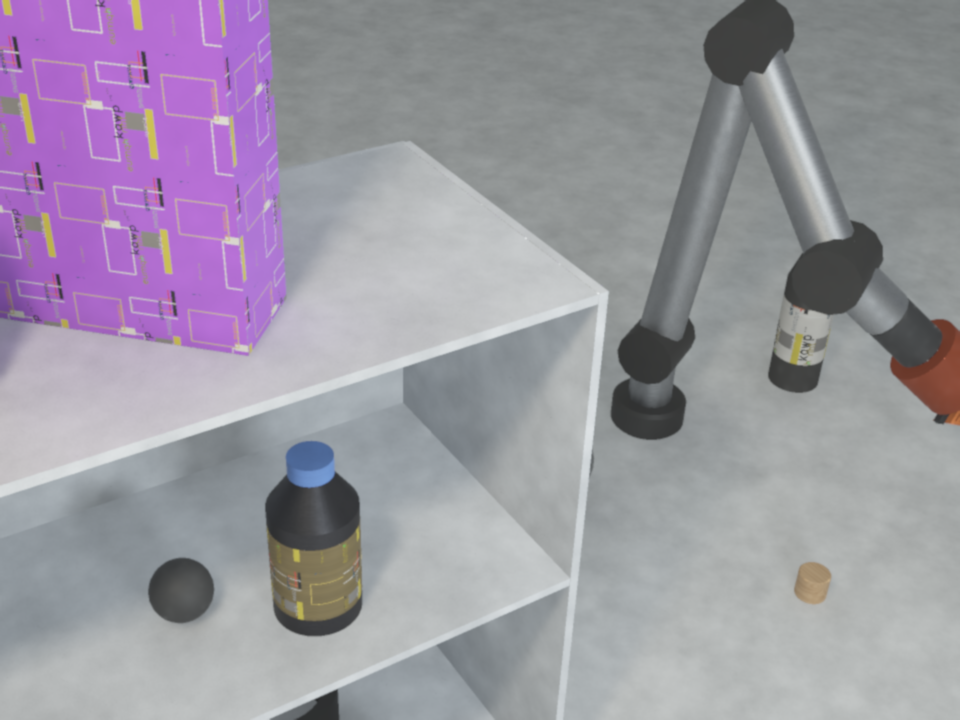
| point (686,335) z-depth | 137.4 cm |
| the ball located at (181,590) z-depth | 81.5 cm |
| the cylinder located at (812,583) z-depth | 119.5 cm |
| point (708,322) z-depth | 161.9 cm |
